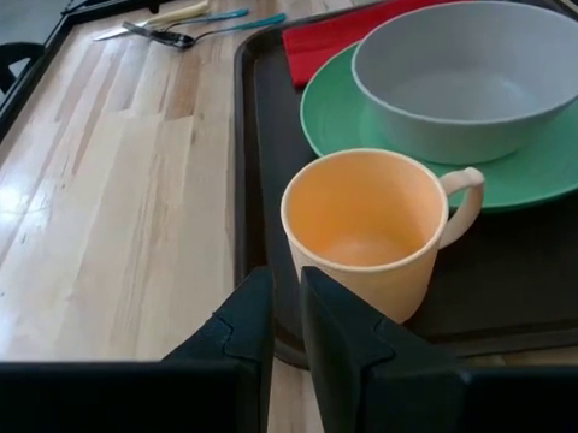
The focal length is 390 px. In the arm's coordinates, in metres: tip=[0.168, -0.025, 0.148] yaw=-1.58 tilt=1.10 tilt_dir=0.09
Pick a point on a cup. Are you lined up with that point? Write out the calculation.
Cup: pixel (367, 230)
Spot straight below the gripper: (322, 432)
Offset right in the image ≈ 0.045 m
Offset up in the image ≈ 0.114 m
Image right, in the arm's axes = (cos(yaw), sin(yaw)) = (cos(-1.58), sin(-1.58)) = (-0.009, -1.000)
Image up, in the arm's axes = (-sin(yaw), cos(yaw)) = (1.000, -0.009)
Move = offset right * image right + offset up * image up = 0.045 * (-0.009, -1.000) + 0.114 * (1.000, -0.009) = (0.114, -0.046) m
New position = tip + move = (0.168, -0.025) + (0.114, -0.046) = (0.282, -0.071) m
Distance to move = sqrt(0.114^2 + (-0.046)^2) = 0.123 m
Lined up (within 0.02 m)? 0.123 >= 0.02, so no
